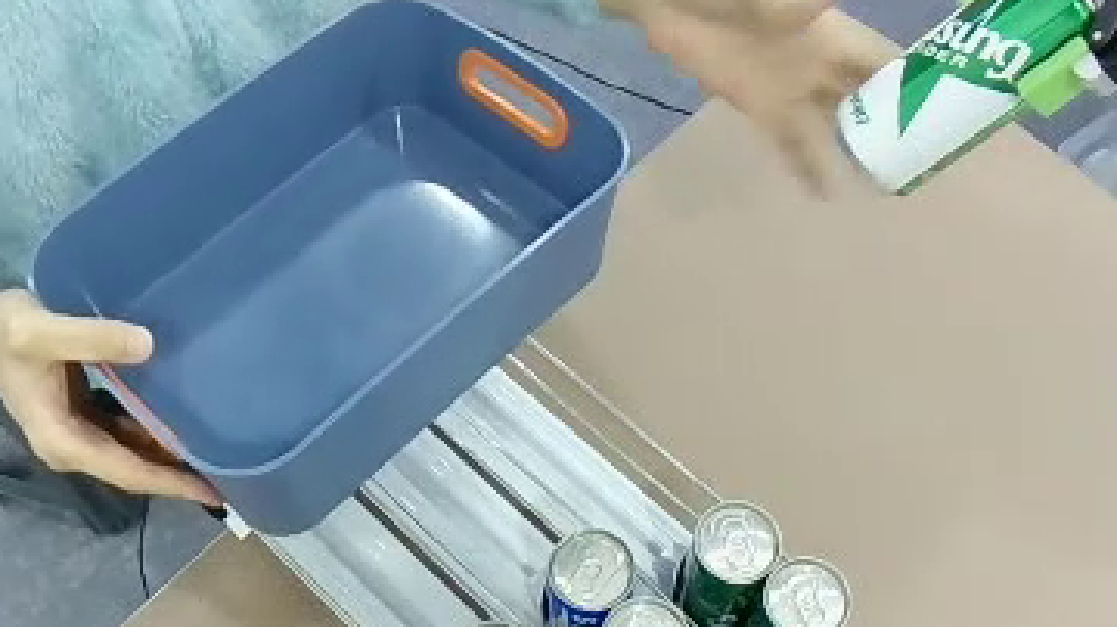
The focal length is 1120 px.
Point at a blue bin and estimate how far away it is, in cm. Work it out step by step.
Pixel: (336, 249)
Endpoints: (141, 416), (535, 65)
Span in pixels = √((535 - 141)² + (416 - 65)²) = 528 px
Physical span ≈ 28.8 cm
Depth = focal length × physical span / span in pixels = 1120 × 28.8 / 528 = 61.1 cm
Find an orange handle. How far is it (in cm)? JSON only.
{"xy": [488, 79], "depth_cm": 61.8}
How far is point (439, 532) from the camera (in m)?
0.80
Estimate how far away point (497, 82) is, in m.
0.61
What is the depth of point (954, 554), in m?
0.77
